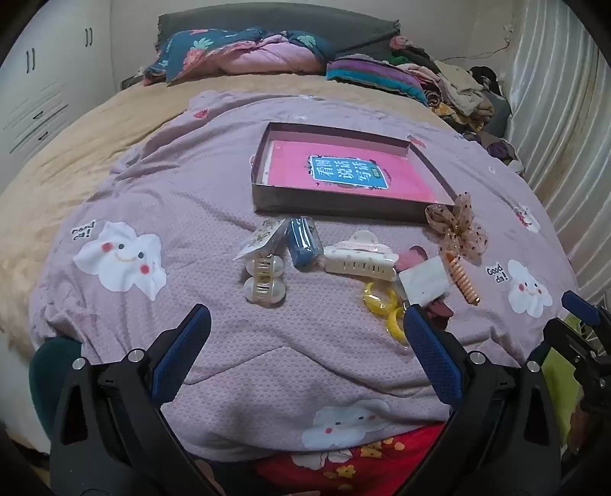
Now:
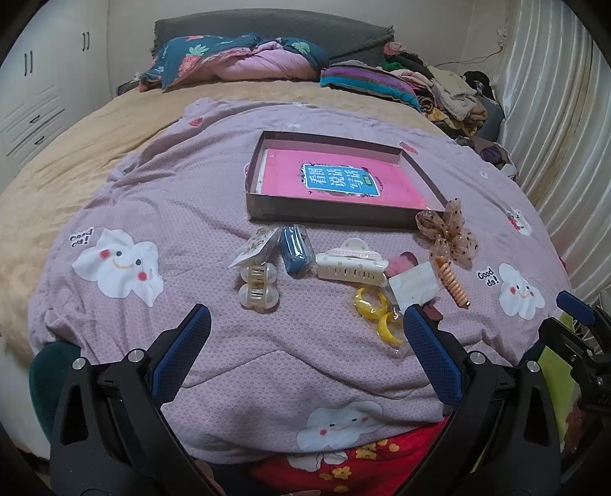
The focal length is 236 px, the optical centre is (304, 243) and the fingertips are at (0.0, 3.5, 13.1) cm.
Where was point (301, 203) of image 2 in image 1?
[308, 195]
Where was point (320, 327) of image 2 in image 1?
[328, 322]
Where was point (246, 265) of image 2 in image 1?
[251, 258]
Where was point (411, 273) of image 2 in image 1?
[421, 268]
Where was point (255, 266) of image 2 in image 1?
[261, 258]
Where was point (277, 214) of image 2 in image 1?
[284, 206]
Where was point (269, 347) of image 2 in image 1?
[275, 343]
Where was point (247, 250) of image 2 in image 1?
[253, 242]
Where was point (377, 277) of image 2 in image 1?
[387, 271]
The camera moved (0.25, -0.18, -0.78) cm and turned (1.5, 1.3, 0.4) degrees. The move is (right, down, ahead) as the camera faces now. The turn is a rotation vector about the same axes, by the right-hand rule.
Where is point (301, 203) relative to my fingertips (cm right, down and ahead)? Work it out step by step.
In image 1: (308, 195)
Lens distortion: small
Without the rotation = (308, 195) rotated by (-1.5, -1.3, -0.4) degrees = (302, 201)
Shift in y = 201 − 203 = -2 px, too small to triangulate
Estimated depth ≈ 27.4 cm
Right of the camera = (x − centre x) × depth / focal length = (301 − 304) × 27.4 / 236 = -0.3 cm
Down from the camera = (y − centre y) × depth / focal length = (203 − 243) × 27.4 / 236 = -4.6 cm
From the fingertips = (right, down, depth) − fingertips = (-0.3, -4.6, 27.4) − (0.0, 3.5, 13.1) = (-0.3, -8.1, 14.3) cm
Would closing now pinch that exact spot? no
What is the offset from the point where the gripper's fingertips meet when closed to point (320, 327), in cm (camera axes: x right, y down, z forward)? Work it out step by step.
In image 1: (328, 322)
Lens distortion: small
Without the rotation = (328, 322) rotated by (-1.5, -1.3, -0.4) degrees = (323, 329)
Shift in x = 323 − 320 = 3 px, too small to triangulate
Estimated depth ≈ 20.7 cm
Right of the camera ≈ 1.4 cm
Down from the camera ≈ 7.7 cm
From the fingertips = (right, down, depth) − fingertips = (1.4, 7.7, 20.7) − (0.0, 3.5, 13.1) = (1.4, 4.2, 7.6) cm
Would closing now pinch that exact spot? no
